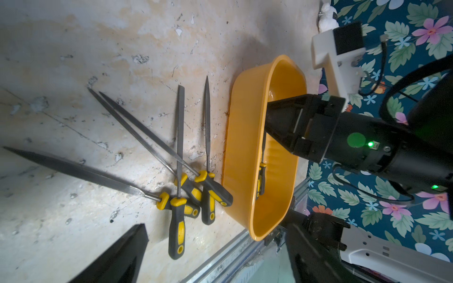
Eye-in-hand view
Question for the scene: gripper goes 8 centimetres ahead in its facing direction — is the blade at (x=69, y=168) still beyond it?
A. Yes
B. No
B

Using the camera on the wrist, should the hand be nudged up or down to point right at the blade at (x=69, y=168)?
A. up
B. down
A

Tell me the sideways distance I'd have to cover to line up with the blade at (x=69, y=168).
A. 11.1 centimetres right
B. 11.1 centimetres left
B

